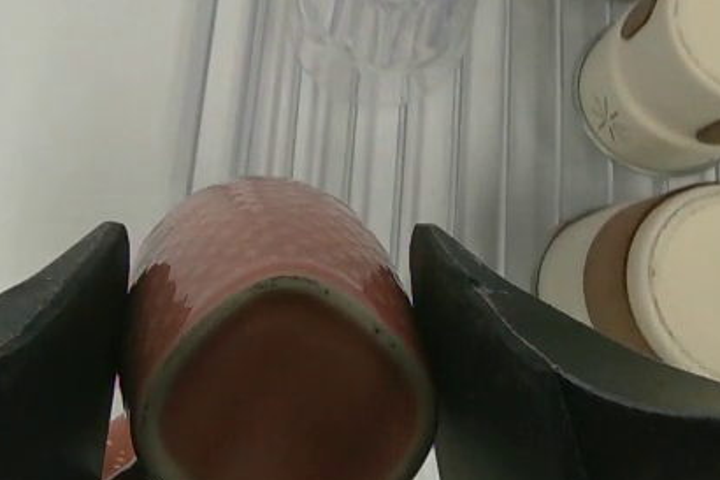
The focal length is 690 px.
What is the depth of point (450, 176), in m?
0.35
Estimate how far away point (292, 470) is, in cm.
10.8
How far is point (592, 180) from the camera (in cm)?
34.6
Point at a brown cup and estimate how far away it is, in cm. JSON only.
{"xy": [281, 403], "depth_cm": 10.7}
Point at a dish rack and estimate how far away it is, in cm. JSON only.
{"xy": [489, 157], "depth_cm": 35.2}
